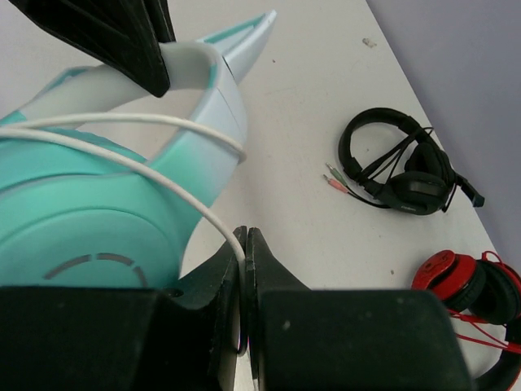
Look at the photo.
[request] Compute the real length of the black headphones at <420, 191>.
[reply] about 202 millimetres
